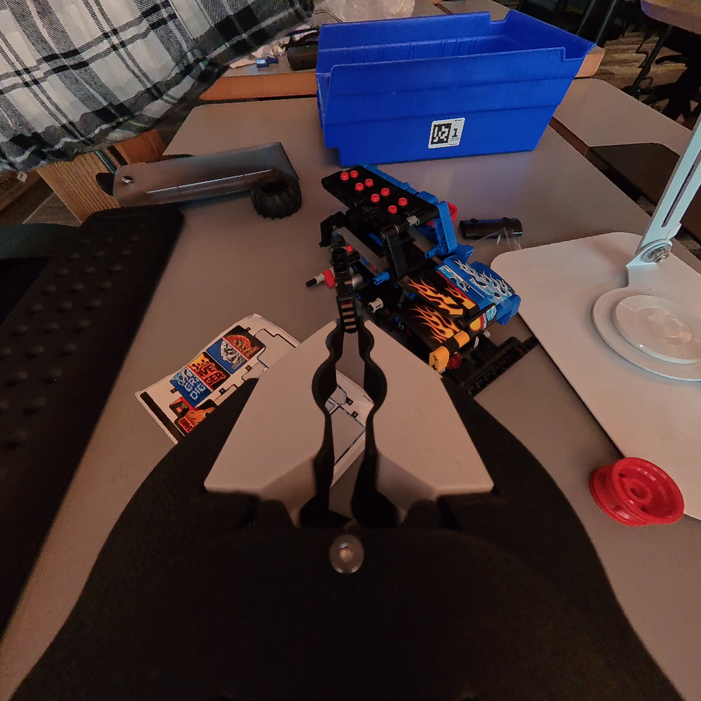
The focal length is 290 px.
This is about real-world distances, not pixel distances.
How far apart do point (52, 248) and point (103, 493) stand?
345 mm

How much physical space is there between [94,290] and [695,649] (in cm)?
42.0

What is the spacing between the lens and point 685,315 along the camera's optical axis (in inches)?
8.61

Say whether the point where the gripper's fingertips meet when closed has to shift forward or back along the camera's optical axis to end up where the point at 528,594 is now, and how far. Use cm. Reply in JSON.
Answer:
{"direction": "back", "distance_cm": 10.7}

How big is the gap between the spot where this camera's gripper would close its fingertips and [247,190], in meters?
0.305

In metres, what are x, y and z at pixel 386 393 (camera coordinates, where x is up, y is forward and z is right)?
(-0.013, 0.089, 0.011)

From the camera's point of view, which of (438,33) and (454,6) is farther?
(454,6)

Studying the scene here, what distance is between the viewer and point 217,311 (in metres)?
0.254

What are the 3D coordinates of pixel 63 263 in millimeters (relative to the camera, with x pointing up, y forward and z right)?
(78, 264, -258)

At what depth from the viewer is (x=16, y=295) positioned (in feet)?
1.162

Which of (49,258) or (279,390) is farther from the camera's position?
(49,258)

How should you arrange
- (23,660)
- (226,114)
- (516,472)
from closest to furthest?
1. (516,472)
2. (23,660)
3. (226,114)

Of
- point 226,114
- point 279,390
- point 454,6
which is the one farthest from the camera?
point 454,6

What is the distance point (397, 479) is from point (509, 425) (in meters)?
0.152

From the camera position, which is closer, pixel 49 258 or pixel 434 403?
pixel 434 403

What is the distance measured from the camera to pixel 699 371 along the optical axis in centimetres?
19.6

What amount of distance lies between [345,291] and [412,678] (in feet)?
0.373

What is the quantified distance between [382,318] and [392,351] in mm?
110

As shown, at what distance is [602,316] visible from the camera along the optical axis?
0.226m

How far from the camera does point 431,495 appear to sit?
6.3 cm

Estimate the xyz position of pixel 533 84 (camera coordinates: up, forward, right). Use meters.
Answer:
(0.298, 0.329, 0.205)

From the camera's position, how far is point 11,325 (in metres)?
0.224

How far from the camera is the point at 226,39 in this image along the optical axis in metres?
0.160

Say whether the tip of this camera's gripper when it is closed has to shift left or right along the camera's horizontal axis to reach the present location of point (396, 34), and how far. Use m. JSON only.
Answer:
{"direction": "right", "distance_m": 0.067}

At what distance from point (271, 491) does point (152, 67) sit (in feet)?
0.787

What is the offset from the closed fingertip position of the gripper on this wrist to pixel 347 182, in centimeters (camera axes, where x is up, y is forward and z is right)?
(9.7, 4.3, -0.3)

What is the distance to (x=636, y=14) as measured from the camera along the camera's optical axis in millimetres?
1583
